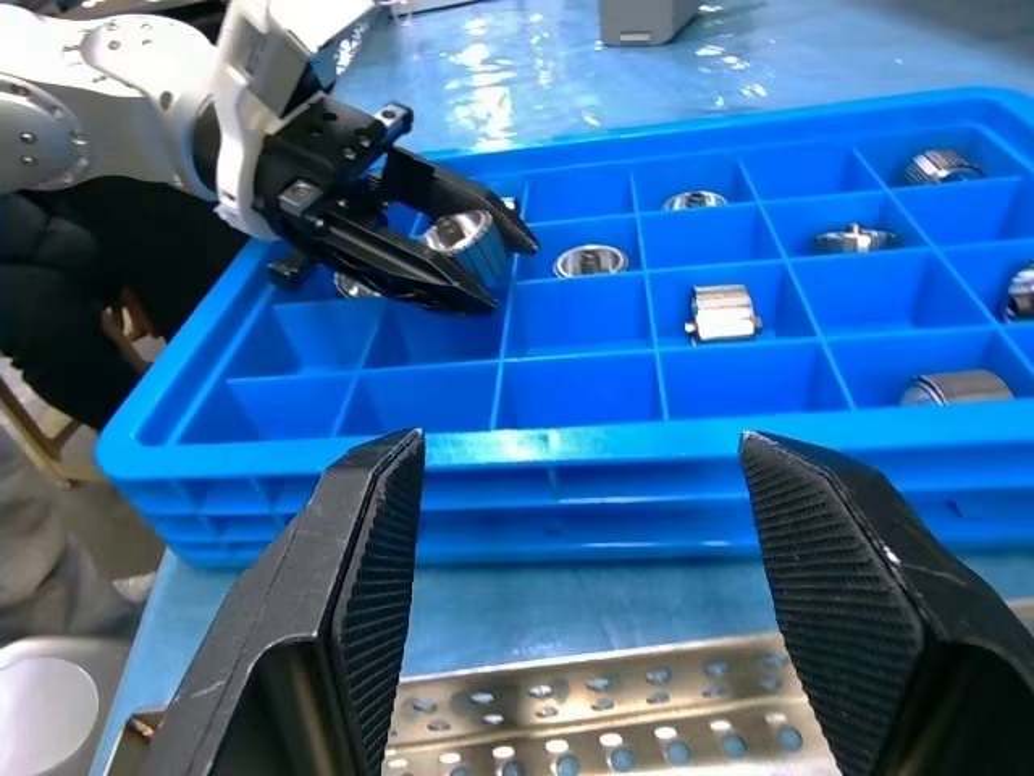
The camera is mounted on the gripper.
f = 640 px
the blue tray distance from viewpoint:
22.4 cm
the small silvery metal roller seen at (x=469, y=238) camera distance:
24.3 cm
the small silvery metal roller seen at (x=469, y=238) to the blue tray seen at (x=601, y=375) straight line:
7.4 cm
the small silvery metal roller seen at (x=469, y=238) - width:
3.3 cm
